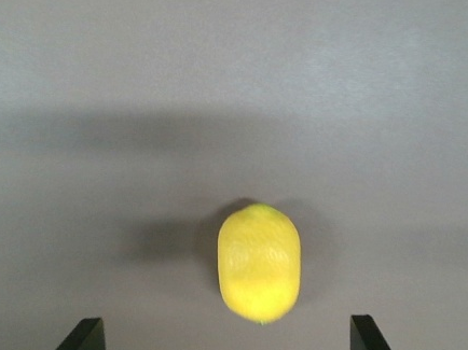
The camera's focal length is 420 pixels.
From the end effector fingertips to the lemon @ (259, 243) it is 10.8cm.
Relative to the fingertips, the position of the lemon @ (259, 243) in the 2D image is higher.
